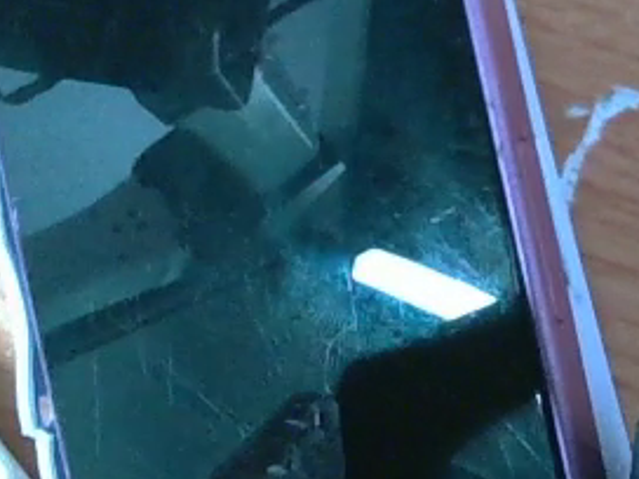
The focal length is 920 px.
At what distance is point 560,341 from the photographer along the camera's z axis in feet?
0.29

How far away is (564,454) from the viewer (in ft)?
0.29

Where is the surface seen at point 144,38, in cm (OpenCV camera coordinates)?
(-2.0, -2.3, 10.8)

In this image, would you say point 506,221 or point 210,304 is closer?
point 506,221

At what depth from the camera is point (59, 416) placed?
12.4cm

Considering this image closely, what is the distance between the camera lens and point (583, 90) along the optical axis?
102mm

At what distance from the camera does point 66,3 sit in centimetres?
11.3

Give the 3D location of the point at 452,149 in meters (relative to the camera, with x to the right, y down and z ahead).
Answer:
(0.013, -0.009, 0.090)

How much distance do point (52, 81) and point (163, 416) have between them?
42 mm

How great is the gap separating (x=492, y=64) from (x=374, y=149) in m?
0.01

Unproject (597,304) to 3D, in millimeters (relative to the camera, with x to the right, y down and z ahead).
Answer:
(32, 8, 105)

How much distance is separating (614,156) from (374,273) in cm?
3.1

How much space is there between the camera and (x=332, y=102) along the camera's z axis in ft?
0.31

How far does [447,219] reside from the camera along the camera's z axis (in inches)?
3.58

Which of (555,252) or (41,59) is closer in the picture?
(555,252)

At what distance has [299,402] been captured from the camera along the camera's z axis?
0.09 m

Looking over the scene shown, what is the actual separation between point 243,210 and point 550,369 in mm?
38

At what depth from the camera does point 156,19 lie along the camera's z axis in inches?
4.19
